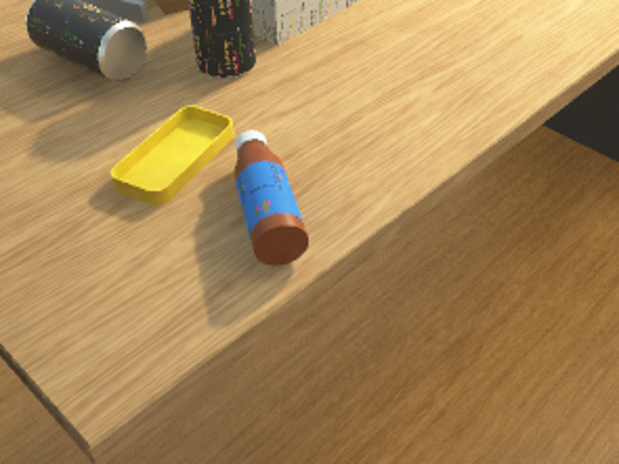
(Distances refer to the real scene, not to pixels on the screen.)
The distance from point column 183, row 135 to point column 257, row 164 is 0.136 metres.
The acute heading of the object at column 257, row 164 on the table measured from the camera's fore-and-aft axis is 13 deg.
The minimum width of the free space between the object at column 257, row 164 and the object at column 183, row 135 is 0.026 metres.
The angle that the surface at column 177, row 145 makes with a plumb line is 89 deg.
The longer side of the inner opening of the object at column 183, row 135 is 0.123 metres.
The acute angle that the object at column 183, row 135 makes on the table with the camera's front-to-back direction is 29 deg.
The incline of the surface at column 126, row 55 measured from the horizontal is 90 deg.
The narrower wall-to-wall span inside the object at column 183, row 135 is 0.056 metres.
